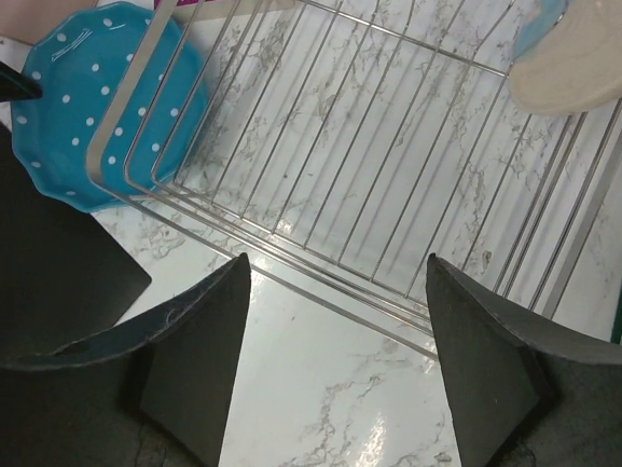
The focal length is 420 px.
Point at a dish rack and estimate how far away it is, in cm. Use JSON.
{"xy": [362, 145], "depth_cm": 37.1}
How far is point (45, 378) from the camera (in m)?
0.05
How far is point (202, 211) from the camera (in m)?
0.39
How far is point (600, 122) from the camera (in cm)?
34.5
